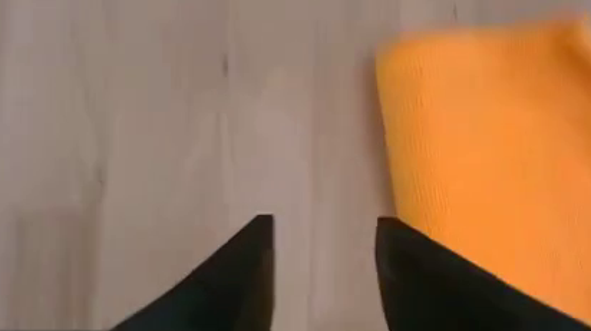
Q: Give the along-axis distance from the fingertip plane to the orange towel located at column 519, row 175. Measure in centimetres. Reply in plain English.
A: Approximately 12.5 centimeters.
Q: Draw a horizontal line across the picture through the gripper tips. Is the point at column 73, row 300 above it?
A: No.
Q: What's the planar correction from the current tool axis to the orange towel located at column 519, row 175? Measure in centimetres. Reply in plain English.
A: It's 10.9 centimeters right and 3.4 centimeters down.
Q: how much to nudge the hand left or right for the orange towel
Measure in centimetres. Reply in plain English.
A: Should be 10.9 centimeters right.
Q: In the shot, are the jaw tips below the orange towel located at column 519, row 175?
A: Yes.
